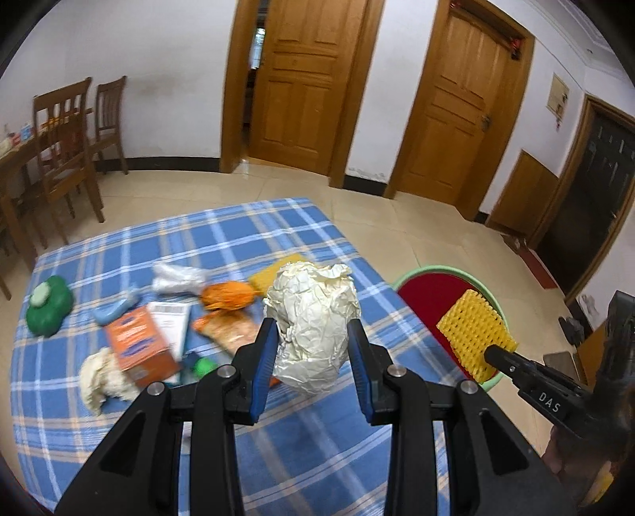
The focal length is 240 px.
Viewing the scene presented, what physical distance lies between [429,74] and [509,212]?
1.545m

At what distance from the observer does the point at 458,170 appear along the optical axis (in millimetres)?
1896

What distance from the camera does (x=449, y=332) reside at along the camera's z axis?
20.5 centimetres

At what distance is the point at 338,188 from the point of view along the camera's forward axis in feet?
6.073

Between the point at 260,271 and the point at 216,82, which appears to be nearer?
the point at 260,271

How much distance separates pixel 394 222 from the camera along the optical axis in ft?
5.314

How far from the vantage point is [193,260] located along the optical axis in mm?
298

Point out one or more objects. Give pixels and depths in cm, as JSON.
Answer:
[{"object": "blue plaid table", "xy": [222, 233], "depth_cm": 34.9}, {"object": "crumpled cream paper ball", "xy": [316, 317], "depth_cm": 11.1}, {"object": "orange snack bag", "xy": [228, 295], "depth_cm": 23.9}, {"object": "bin", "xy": [420, 278], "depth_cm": 41.3}, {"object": "orange box", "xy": [139, 345], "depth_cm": 13.9}]

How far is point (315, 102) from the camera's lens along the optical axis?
5.357 ft

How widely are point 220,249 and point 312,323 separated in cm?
25.5

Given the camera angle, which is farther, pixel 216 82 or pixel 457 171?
pixel 457 171

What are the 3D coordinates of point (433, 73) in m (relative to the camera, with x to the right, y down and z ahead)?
(0.857, -1.361, 1.205)

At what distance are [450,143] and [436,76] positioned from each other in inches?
24.58

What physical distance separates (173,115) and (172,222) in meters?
1.747

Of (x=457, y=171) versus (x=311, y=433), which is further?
(x=457, y=171)

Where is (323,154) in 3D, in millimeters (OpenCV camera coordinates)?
(72, -895, 1886)

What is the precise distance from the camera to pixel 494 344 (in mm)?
172

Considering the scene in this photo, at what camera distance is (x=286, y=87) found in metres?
1.605
